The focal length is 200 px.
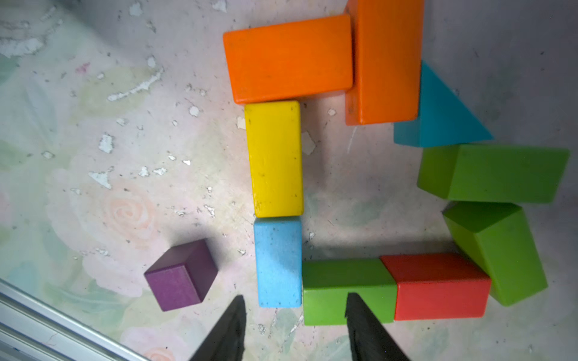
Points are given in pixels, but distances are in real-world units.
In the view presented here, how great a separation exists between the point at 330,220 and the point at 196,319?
136 millimetres

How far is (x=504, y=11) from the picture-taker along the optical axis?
0.380ft

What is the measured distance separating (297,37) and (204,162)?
9.0 centimetres

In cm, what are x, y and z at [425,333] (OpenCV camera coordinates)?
(11.8, 12.1, 17.6)

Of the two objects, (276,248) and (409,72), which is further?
(276,248)

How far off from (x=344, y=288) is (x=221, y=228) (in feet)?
0.30

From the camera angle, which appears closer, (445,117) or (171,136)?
(445,117)

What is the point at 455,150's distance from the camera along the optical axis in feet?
0.36

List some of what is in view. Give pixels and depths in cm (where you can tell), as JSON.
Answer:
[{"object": "teal triangle", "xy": [438, 115], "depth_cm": 10.2}, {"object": "blue brick", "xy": [278, 262], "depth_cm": 12.5}, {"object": "red brick", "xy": [438, 286], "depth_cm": 12.9}, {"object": "orange brick", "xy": [287, 59], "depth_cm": 9.7}, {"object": "green brick", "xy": [344, 290]}, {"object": "purple cube", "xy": [181, 274], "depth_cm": 12.5}]

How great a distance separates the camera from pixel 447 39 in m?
0.12

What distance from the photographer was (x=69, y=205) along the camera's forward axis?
143 millimetres

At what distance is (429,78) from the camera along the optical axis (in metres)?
0.10

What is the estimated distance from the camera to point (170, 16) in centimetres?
11.6

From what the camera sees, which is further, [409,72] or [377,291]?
[377,291]

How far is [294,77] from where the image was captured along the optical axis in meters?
0.10

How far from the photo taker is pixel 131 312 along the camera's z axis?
0.17 m

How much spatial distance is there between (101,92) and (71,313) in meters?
0.17

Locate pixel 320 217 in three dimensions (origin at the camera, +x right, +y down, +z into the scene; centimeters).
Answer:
(2.2, 2.2, 14.7)
